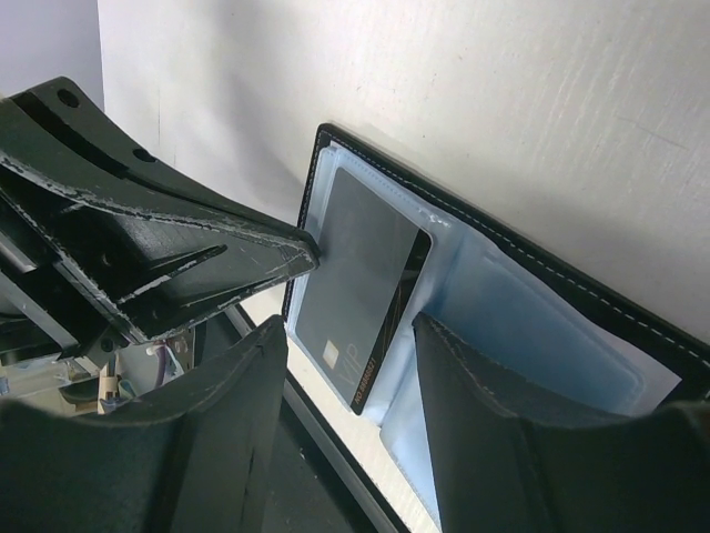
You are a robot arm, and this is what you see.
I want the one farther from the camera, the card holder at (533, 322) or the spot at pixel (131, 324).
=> It's the spot at pixel (131, 324).
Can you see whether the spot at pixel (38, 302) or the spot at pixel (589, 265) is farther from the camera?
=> I'd go with the spot at pixel (38, 302).
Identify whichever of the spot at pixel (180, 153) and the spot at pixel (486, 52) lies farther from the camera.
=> It's the spot at pixel (180, 153).
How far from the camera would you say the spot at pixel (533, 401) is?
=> I'd estimate 7.7 centimeters.
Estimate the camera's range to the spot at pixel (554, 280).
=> Somewhere near 11.1 centimeters.
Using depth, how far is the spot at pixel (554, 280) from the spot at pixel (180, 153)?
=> About 30.1 centimeters.
